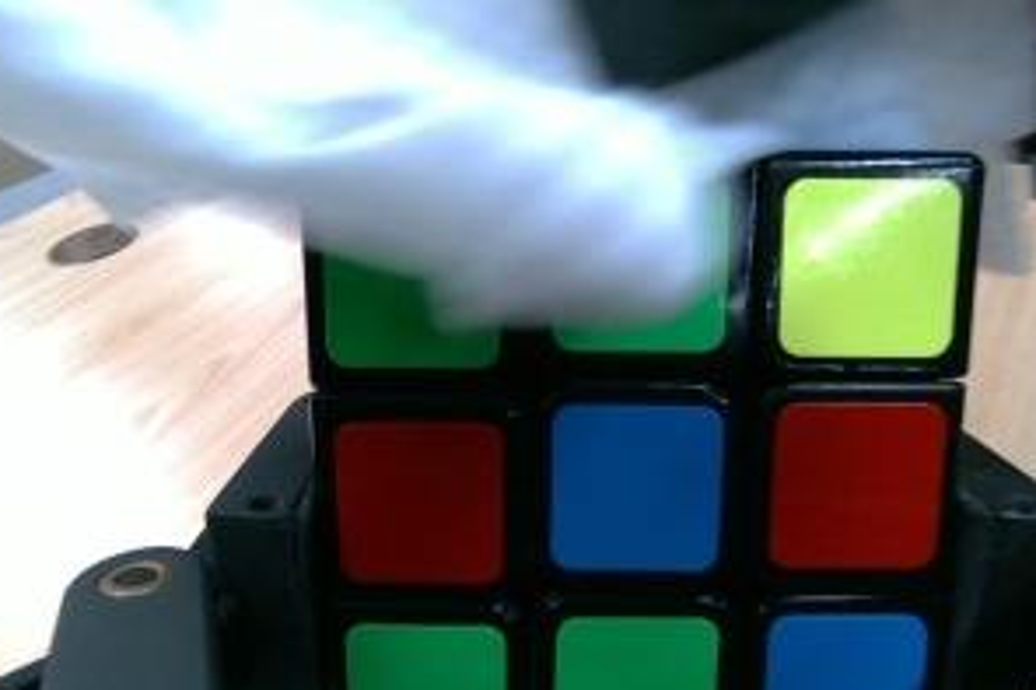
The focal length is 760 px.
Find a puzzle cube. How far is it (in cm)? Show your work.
Location: (638, 527)
Endpoints: (316, 465), (953, 465)
Span in pixels = 953 − 316 = 637 px
Real span ≈ 5.9 cm
Depth = focal length × real span ÷ span in pixels = 760 × 5.9 ÷ 637 = 7.0 cm
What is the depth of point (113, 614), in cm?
6.4
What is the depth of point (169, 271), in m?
0.381
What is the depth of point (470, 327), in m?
0.069
